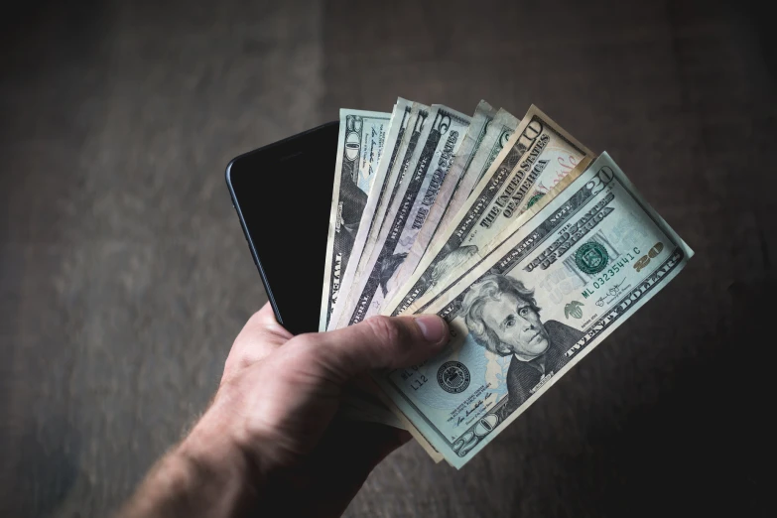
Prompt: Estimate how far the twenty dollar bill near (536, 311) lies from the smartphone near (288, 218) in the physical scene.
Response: The distance separating the smartphone near (288, 218) and the twenty dollar bill near (536, 311) is roughly 135 mm.

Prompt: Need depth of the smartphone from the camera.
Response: The smartphone is at a depth of 380 mm.

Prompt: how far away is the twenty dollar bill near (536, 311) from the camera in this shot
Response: The estimated depth of the twenty dollar bill near (536, 311) from the camera is 350 mm.

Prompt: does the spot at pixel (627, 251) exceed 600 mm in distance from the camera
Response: no

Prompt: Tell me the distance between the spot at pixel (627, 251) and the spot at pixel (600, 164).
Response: The segment joining the spot at pixel (627, 251) and the spot at pixel (600, 164) has a length of 44 mm.

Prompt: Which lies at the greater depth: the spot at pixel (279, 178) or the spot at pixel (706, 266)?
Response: Comparing the spot at pixel (706, 266) and the spot at pixel (279, 178), the more distant object is the spot at pixel (706, 266).

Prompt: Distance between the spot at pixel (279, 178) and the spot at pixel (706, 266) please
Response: The distance separating the spot at pixel (279, 178) and the spot at pixel (706, 266) is roughly 280 mm.

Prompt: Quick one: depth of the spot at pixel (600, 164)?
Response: From the lens, the spot at pixel (600, 164) is about 342 mm away.

